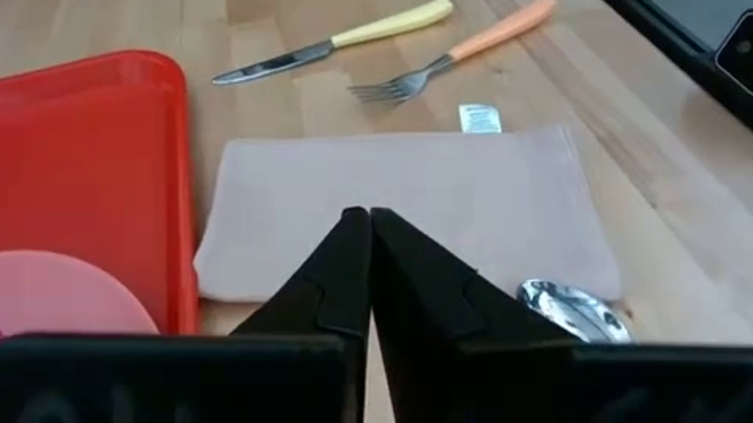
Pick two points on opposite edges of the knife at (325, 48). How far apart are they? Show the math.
Physical size: about 20.8 cm
Endpoints: (225, 84), (452, 5)
Apparent size = sqrt((452 - 225)^2 + (84 - 5)^2) = 240 px
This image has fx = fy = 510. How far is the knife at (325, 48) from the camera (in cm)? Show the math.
Depth = focal length * physical size / apparent size = 510 * 20.8 / 240 = 44.2 cm
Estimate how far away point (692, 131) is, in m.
0.334
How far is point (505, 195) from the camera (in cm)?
31.4
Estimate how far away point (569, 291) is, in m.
0.257
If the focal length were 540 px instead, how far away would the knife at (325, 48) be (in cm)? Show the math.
Depth = focal length * physical size / apparent size = 540 * 20.8 / 240 = 46.8 cm
